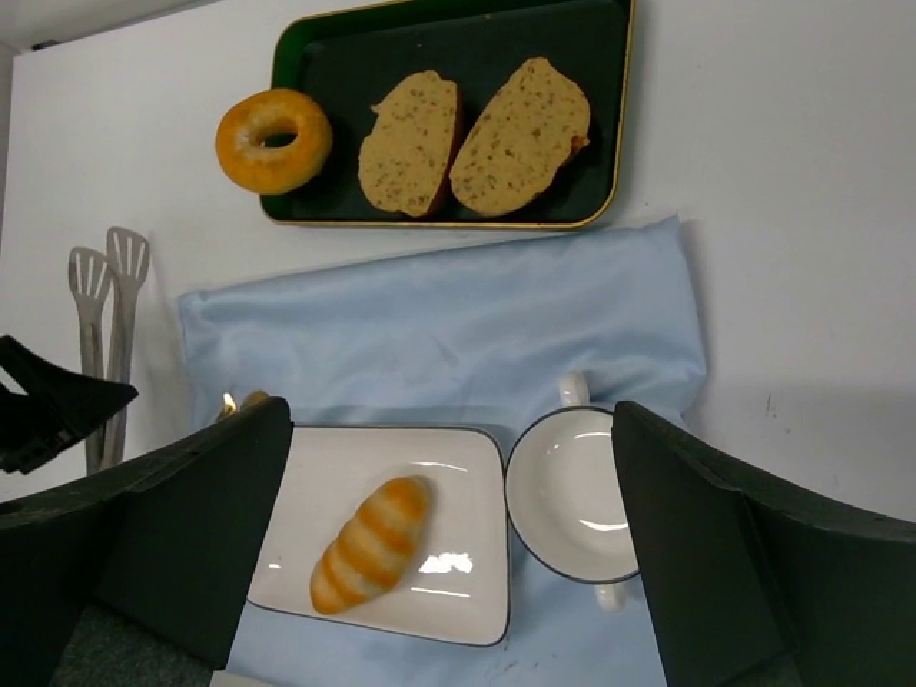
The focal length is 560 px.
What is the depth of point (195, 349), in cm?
53.0
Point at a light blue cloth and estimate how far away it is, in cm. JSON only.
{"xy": [465, 335], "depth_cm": 42.4}
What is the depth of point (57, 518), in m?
0.07
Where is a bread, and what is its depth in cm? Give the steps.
Pixel: (530, 132)
Edges: (466, 207), (573, 81)
Span in pixels = sqrt((573 - 466)^2 + (207 - 81)^2) = 165 px
Physical span: about 11.1 cm
Depth = focal length * physical span / span in pixels = 560 * 11.1 / 165 = 37.7 cm
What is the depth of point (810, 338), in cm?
33.9
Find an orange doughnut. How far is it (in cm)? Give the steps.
Pixel: (281, 110)
Edges: (221, 168), (325, 116)
Span in pixels = sqrt((325 - 221)^2 + (168 - 116)^2) = 116 px
Physical span: about 9.8 cm
Depth = focal length * physical span / span in pixels = 560 * 9.8 / 116 = 47.3 cm
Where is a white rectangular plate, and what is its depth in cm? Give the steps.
Pixel: (452, 594)
Edges: (374, 627), (410, 428)
Span in pixels = sqrt((410 - 374)^2 + (627 - 428)^2) = 202 px
Physical span: about 15.6 cm
Depth = focal length * physical span / span in pixels = 560 * 15.6 / 202 = 43.2 cm
